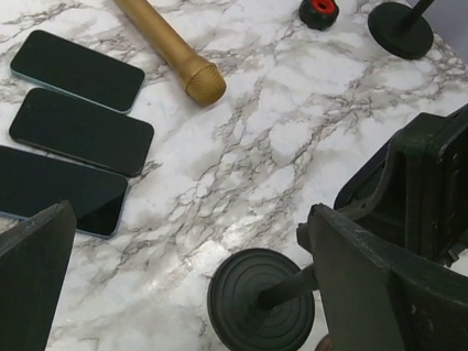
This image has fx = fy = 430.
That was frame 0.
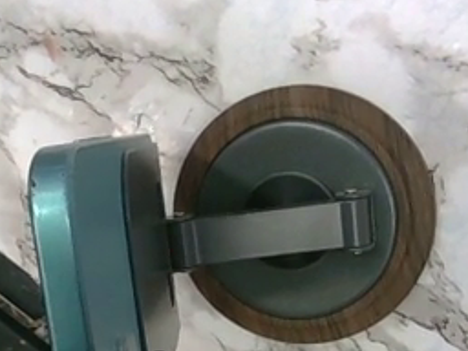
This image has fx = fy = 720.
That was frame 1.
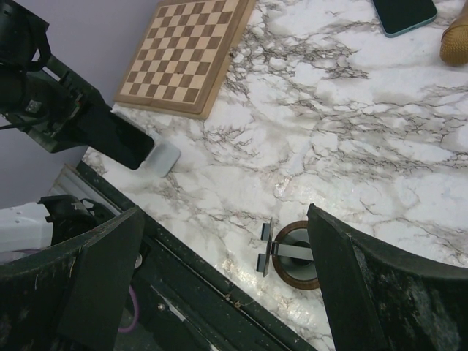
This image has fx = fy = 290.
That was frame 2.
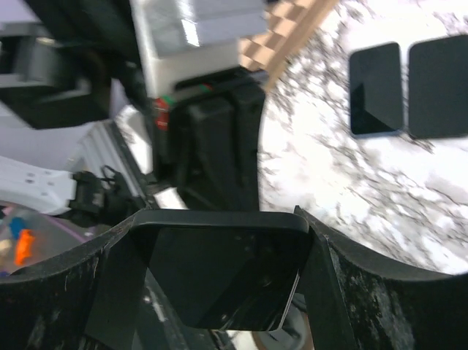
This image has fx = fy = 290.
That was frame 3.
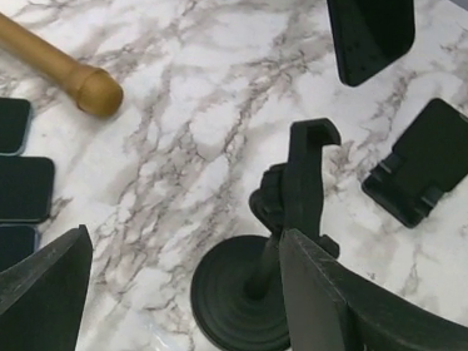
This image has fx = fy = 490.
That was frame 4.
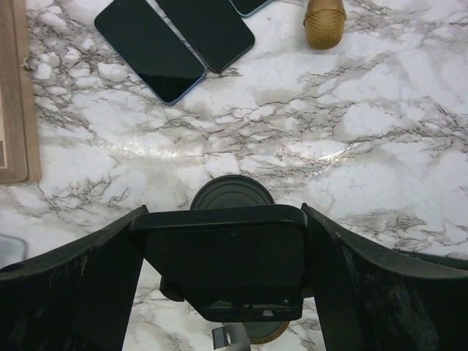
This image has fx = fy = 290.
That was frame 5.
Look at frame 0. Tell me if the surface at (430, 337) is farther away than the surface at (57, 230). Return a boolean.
False
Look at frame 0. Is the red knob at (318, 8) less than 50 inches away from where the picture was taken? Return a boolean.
True
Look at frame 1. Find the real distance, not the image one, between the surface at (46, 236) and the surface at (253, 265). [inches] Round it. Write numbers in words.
Six inches.
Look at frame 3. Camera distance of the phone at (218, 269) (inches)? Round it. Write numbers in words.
Five inches.
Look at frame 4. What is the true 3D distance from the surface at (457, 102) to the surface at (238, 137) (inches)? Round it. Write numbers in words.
Eleven inches.
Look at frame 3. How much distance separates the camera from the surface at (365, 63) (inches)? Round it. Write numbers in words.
Seventeen inches.
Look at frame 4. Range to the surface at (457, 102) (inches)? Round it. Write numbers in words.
Twenty-four inches.
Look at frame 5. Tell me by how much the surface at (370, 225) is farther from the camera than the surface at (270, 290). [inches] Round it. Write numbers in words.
Nine inches.
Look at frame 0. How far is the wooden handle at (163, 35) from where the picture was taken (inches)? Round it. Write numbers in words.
Twenty-one inches.
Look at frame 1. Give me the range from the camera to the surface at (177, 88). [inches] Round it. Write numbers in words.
Eleven inches.
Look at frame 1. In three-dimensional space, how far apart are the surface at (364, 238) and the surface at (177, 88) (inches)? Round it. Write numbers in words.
Four inches.
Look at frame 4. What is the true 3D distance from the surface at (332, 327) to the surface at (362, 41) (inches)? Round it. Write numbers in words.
Eleven inches.
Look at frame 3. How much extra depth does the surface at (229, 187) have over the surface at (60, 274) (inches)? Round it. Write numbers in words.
Four inches.
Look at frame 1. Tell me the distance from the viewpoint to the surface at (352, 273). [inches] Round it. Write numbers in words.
Ten inches.
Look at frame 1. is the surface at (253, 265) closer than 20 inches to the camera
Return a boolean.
True
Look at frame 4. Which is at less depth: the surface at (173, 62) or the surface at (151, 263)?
The surface at (151, 263).
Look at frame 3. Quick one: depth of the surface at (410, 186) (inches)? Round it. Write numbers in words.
Fourteen inches.
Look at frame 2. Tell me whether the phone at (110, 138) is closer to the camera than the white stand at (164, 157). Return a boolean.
True
